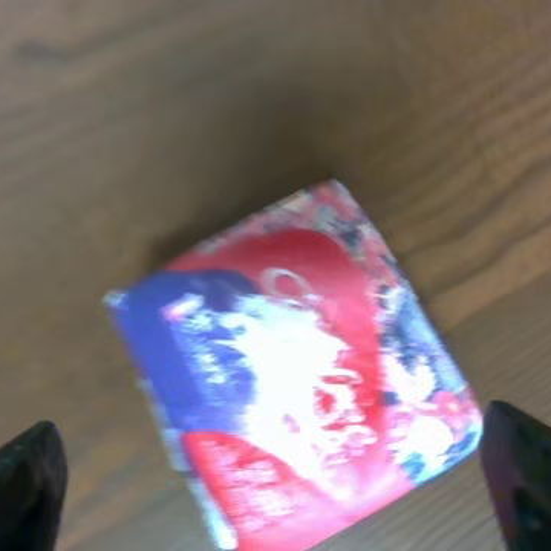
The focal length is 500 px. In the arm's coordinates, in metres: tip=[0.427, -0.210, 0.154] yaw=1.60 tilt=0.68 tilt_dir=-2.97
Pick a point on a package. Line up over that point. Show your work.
Package: at (316, 407)
Going straight down, the gripper lands at: (287, 427)
Error right in the picture ≈ 0.011 m
Error up in the picture ≈ 0.007 m
Picture right, in the arm's axes = (cos(yaw), sin(yaw)) = (cos(1.60), sin(1.60)) = (-0.029, 1.000)
Picture up, in the arm's axes = (-sin(yaw), cos(yaw)) = (-1.000, -0.029)
Move = error right * picture right + error up * picture up = 0.011 * (-0.029, 1.000) + 0.007 * (-1.000, -0.029) = (-0.007, 0.011) m
New position = tip + move = (0.427, -0.210) + (-0.007, 0.011) = (0.420, -0.199) m
Distance to move = sqrt((-0.007)^2 + 0.011^2) = 0.013 m
Lined up before the move (within 0.02 m)? 0.013 < 0.02, so yes
